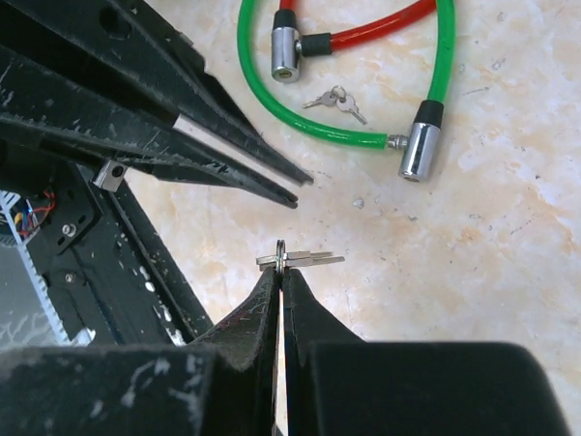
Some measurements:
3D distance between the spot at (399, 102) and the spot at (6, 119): 265 mm
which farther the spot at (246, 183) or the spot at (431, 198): The spot at (431, 198)
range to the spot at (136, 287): 370 mm
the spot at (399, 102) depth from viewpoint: 303 mm
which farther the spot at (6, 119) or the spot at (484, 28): The spot at (484, 28)
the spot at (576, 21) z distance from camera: 266 mm
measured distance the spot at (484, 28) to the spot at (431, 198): 138 mm
